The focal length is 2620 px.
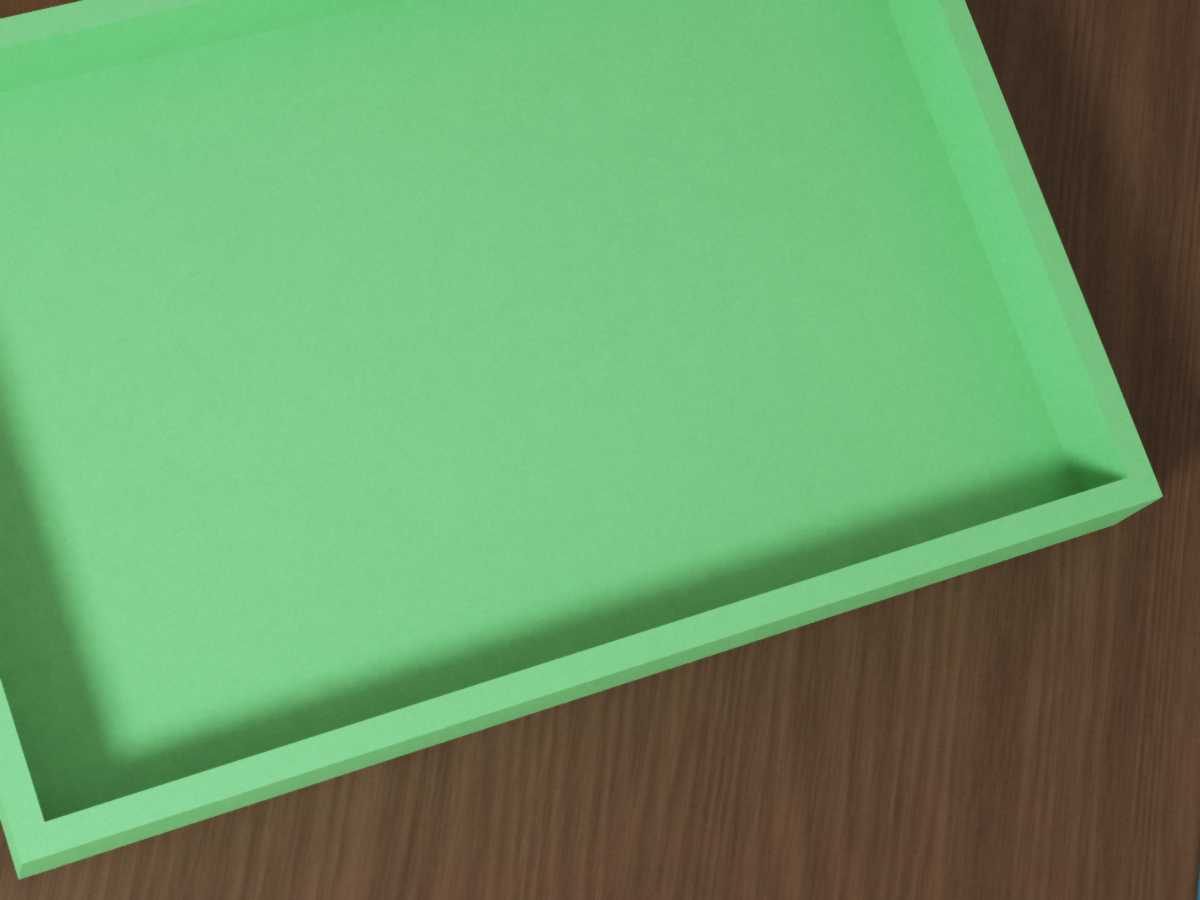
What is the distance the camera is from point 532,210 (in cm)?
67.5

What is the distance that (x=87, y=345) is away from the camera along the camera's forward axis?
25.13 inches

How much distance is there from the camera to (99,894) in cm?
60.8

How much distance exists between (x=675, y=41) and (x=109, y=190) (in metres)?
0.156

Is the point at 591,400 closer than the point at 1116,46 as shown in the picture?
Yes

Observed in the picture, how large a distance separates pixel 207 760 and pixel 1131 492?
0.240 meters

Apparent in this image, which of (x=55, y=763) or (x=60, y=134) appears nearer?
(x=55, y=763)

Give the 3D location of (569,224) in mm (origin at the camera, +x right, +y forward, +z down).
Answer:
(-8, 676, -58)

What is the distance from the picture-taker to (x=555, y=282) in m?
0.671

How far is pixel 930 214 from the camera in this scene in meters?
0.701

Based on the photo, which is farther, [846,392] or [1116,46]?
[1116,46]

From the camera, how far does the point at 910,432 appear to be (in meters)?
0.683

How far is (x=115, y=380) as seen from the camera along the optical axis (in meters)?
0.638

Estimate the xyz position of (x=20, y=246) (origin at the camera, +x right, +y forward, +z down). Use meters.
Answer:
(-0.142, 0.641, -0.050)

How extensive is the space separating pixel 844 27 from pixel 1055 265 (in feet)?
0.301

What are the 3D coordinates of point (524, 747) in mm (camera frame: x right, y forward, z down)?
(-18, 641, 73)

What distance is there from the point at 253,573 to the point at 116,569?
3.3 cm

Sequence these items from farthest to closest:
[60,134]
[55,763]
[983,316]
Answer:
1. [983,316]
2. [60,134]
3. [55,763]

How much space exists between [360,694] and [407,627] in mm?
20

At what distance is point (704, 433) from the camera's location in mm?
669

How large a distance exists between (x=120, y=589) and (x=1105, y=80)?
30.8 cm

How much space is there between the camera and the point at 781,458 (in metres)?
0.672

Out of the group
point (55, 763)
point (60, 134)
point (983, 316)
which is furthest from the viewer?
point (983, 316)
